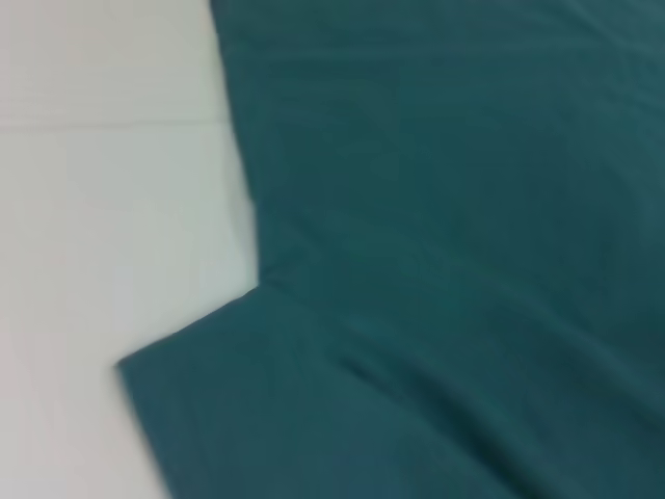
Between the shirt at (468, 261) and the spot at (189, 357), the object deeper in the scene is the shirt at (468, 261).
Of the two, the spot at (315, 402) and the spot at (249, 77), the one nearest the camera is the spot at (315, 402).
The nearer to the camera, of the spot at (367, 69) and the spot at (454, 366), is the spot at (454, 366).
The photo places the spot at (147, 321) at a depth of 293 millimetres.
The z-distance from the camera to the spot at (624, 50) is 456 millimetres.
